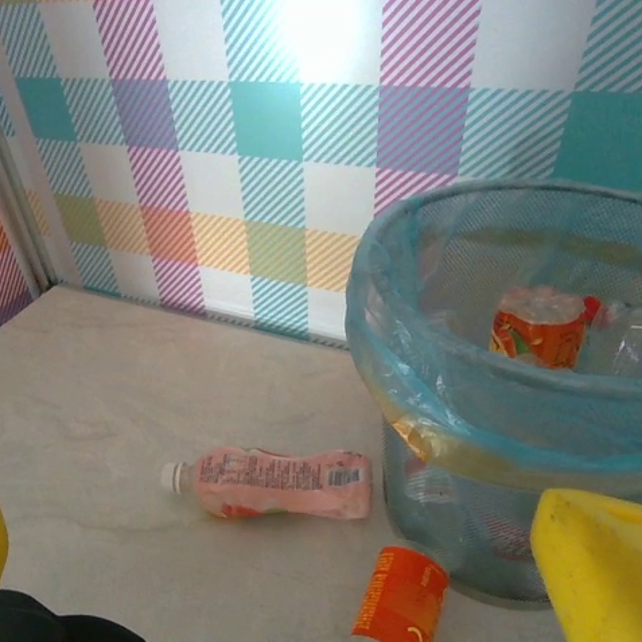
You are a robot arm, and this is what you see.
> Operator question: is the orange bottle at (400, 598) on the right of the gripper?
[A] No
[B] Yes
[B] Yes
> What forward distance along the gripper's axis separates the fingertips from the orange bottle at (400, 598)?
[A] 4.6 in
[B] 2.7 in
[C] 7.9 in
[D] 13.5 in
[C] 7.9 in
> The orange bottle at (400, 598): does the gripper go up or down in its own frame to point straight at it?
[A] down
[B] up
[A] down
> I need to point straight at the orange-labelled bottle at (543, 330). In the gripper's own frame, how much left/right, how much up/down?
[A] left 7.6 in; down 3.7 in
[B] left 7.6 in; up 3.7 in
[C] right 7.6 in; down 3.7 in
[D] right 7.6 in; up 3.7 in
[C] right 7.6 in; down 3.7 in
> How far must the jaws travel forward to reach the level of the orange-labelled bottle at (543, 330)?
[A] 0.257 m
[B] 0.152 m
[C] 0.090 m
[A] 0.257 m
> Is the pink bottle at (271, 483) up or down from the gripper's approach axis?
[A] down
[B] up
[A] down
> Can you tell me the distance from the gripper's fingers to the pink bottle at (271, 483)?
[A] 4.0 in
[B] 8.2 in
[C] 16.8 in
[C] 16.8 in
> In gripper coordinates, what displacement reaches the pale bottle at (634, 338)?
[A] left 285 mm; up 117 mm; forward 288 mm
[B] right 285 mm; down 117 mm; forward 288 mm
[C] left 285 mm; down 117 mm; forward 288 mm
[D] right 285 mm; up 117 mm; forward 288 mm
[B] right 285 mm; down 117 mm; forward 288 mm
